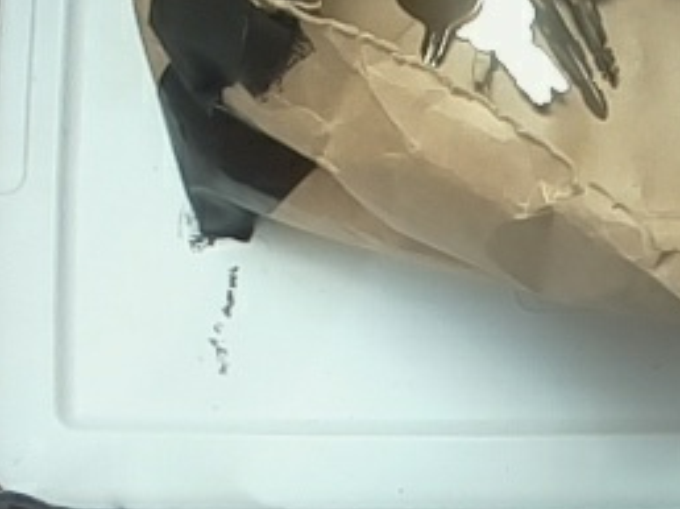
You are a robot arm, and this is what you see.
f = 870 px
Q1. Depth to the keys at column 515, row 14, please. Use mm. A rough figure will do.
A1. 290 millimetres

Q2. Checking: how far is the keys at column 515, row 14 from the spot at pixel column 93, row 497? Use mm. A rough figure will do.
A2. 213 millimetres

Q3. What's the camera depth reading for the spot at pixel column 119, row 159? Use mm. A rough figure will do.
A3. 307 millimetres

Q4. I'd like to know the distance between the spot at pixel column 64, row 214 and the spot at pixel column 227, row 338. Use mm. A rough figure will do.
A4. 71 millimetres

